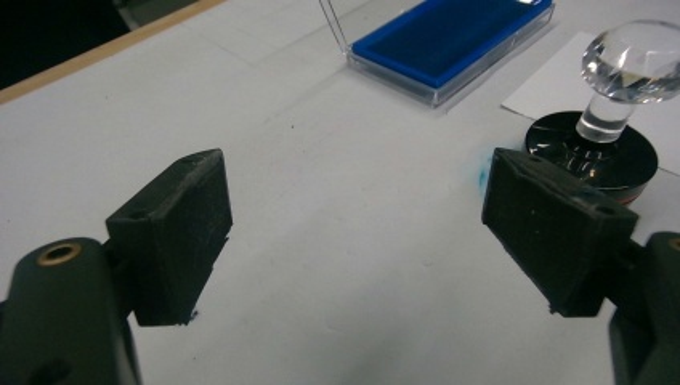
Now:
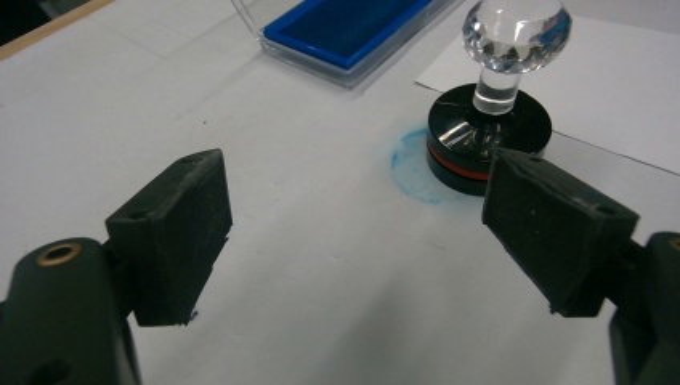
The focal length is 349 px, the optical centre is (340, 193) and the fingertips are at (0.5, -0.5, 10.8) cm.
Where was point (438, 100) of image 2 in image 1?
[534, 124]
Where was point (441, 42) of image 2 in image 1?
[527, 69]
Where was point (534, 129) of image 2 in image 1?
[639, 162]
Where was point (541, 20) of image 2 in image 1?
[674, 52]
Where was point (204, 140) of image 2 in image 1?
[292, 143]
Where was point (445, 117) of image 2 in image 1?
[542, 140]
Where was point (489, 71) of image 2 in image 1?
[603, 98]
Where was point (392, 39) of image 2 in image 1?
[478, 63]
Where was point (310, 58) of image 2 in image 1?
[396, 74]
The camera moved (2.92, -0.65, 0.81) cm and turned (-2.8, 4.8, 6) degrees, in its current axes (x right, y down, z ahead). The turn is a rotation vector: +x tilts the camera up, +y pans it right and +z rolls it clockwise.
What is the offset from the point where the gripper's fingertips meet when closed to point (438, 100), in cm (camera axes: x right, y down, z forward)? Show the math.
Same point in image 1: (534, 124)
Lens distortion: small
With the camera's turn undone = (534, 124) rotated by (2.8, -4.8, -6) degrees = (491, 91)
Shift in x = 491 − 438 = 53 px
Pixels from centre = 491 − 340 = 151 px
Depth = (focal length × move right − pixels from centre × move ahead) ÷ shift = (349 × 2.92 − 151 × 0.81) ÷ 53 = (1019.08 − 122.31) ÷ 53 = 896.77 ÷ 53 = 16.9 cm
Right of the camera = (x − centre x) × depth ÷ focal length = (438 − 340) × 16.9 ÷ 349 = 4.7 cm
Down from the camera = (y − centre y) × depth ÷ focal length = (100 − 193) × 16.9 ÷ 349 = -4.5 cm
From the fingertips = (right, down, depth) − fingertips = (4.7, -4.5, 16.9) − (0.5, -0.5, 10.8) = (4.2, -4.0, 6.1) cm
If I closed now, would that point be between the fingertips? no
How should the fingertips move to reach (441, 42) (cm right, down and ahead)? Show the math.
Same point in image 1: (527, 69)
Lens distortion: small
With the camera's turn undone = (527, 69) rotated by (2.8, -4.8, -6) degrees = (480, 38)
Shift in x = 480 − 441 = 39 px
Pixels from centre = 480 − 340 = 140 px
Depth = (focal length × move right − pixels from centre × move ahead) ÷ shift = (349 × 2.92 − 140 × 0.81) ÷ 39 = (1019.08 − 113.4) ÷ 39 = 905.68 ÷ 39 = 23.2 cm
Right of the camera = (x − centre x) × depth ÷ focal length = (441 − 340) × 23.2 ÷ 349 = 6.7 cm
Down from the camera = (y − centre y) × depth ÷ focal length = (42 − 193) × 23.2 ÷ 349 = -10.0 cm
From the fingertips = (right, down, depth) − fingertips = (6.7, -10.0, 23.2) − (0.5, -0.5, 10.8) = (6.2, -9.5, 12.4) cm
If I closed now, would that point be between the fingertips? no
